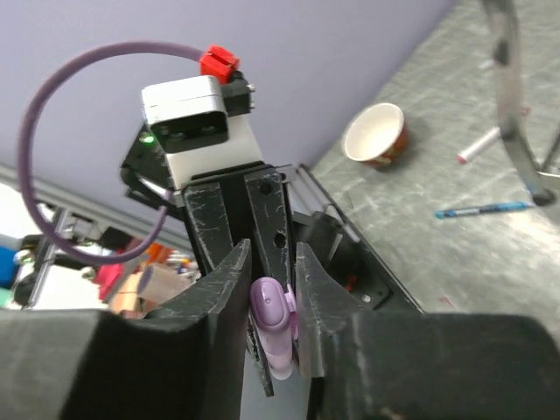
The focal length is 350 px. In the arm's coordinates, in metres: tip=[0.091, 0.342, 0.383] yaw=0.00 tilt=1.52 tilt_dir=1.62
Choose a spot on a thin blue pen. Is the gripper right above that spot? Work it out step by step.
Thin blue pen: pixel (516, 206)
Going straight down, the gripper lands at: (530, 373)
Error right in the picture ≈ 0.055 m (measured in the arm's xy plane; from this camera angle, the point appears left of the landing spot)
Error up in the picture ≈ 0.188 m
Picture right, in the arm's axes = (cos(yaw), sin(yaw)) = (cos(0.00), sin(0.00)) = (1.000, 0.000)
Picture up, in the arm's axes = (-sin(yaw), cos(yaw)) = (0.000, 1.000)
Move = error right × picture right + error up × picture up = 0.055 × (1.000, 0.000) + 0.188 × (0.000, 1.000) = (0.055, 0.188) m
Goal = tip + move = (0.091, 0.342) + (0.055, 0.188) = (0.146, 0.530) m
Length of the move = √(0.055² + 0.188²) = 0.196 m
Lined up (within 0.02 m)? 0.196 ≥ 0.02, so no
